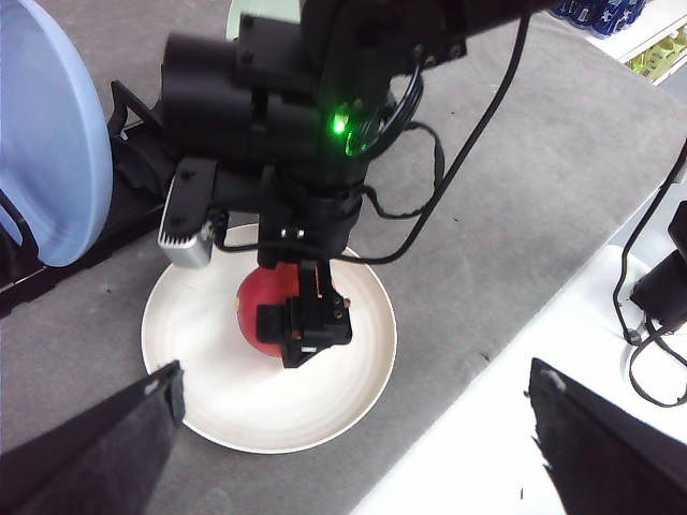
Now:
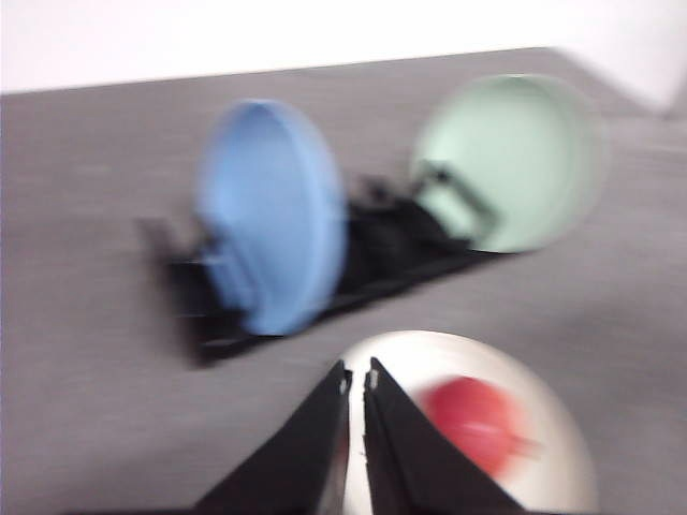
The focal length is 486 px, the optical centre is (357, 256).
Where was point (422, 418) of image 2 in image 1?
on the gripper
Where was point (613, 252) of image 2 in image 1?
[431, 115]
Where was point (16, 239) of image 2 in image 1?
out of view
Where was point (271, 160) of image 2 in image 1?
[17, 57]
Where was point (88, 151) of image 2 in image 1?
out of view
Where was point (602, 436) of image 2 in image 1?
[432, 284]
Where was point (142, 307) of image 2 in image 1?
out of view
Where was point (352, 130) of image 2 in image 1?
[141, 16]
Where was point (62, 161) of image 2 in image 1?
out of view
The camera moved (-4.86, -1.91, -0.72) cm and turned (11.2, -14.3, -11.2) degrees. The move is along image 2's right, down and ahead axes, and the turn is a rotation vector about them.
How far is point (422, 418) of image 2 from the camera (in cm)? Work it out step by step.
Match in image 1: it moves with the camera, so can't triangulate
Estimated depth ≈ 9.4 cm
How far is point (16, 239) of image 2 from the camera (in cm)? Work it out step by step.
Match in image 1: out of view, so can't triangulate
Estimated depth ≈ 50.5 cm
